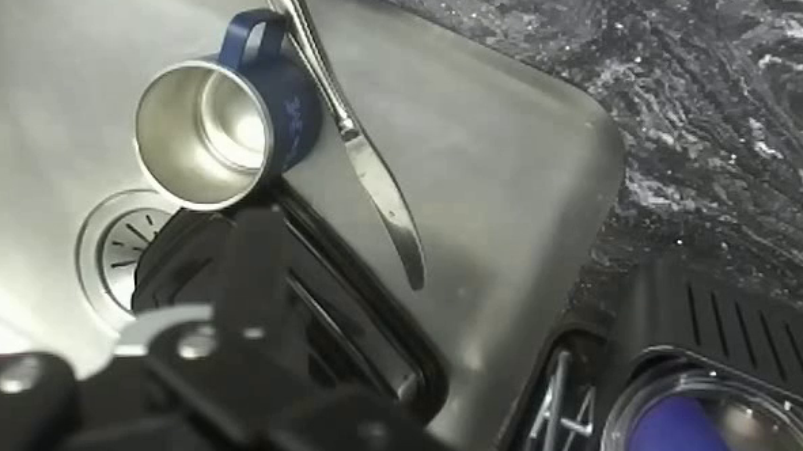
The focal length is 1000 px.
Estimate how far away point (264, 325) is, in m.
0.13
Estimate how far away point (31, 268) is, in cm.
74.8
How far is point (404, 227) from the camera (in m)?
0.66
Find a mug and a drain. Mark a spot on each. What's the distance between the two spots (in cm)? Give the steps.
Mug: at (231, 116), depth ~ 68.1 cm
Drain: at (122, 224), depth ~ 72.1 cm
Gap across the image ~ 11.5 cm
Depth gap = 72.1 - 68.1 = 4.0 cm
Distance = sqrt(gap across the image**2 + depth gap**2) = sqrt(11.5**2 + 4.0**2) = 12.2 cm
